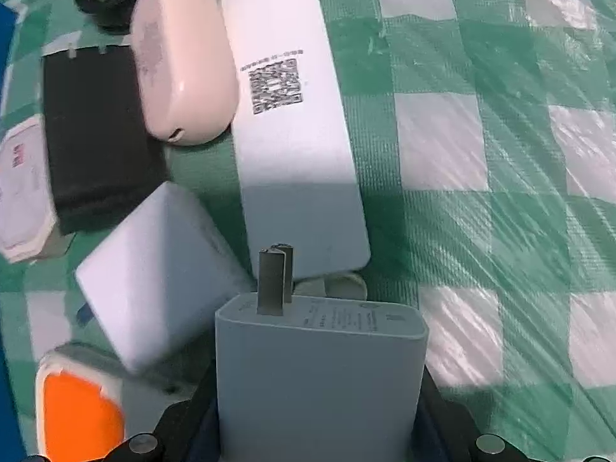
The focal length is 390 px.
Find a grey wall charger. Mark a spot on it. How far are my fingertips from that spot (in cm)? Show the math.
Where the fingertips would meet: at (318, 380), depth ≈ 12.9 cm
Grey wall charger: at (316, 406), depth ≈ 9.3 cm
Forward = object depth - fingertip depth = 9.3 - 12.9 = -3.6 cm
Right of the fingertips ≈ -0.1 cm
Down from the fingertips ≈ -0.3 cm
Straight-line distance = sqrt(forward^2 + right^2 + down^2) = sqrt((-3.6)^2 + (-0.1)^2 + (-0.3)^2) = 3.6 cm
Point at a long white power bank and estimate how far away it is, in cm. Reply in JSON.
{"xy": [288, 101], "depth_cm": 12.4}
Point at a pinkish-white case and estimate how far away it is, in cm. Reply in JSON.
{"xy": [183, 60], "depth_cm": 11.1}
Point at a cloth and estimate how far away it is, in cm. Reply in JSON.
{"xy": [587, 146], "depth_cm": 11.3}
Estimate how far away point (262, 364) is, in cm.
9.3
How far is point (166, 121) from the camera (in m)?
0.116
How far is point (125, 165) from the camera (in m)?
0.117
